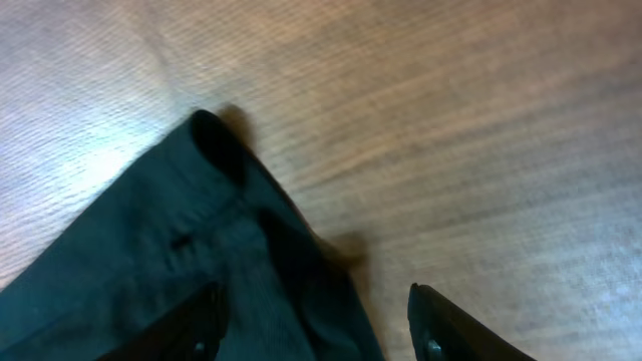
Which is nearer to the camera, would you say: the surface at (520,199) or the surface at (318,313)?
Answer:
The surface at (520,199).
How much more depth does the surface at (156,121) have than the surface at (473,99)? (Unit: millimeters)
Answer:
28 mm.
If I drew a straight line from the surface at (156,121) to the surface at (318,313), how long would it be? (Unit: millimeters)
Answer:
102 mm.
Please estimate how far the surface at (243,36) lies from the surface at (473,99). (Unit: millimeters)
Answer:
85 mm.
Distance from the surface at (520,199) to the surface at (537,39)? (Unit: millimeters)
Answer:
50 mm.
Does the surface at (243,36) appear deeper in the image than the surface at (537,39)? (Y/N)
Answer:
Y.
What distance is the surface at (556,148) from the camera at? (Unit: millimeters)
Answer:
103 mm.
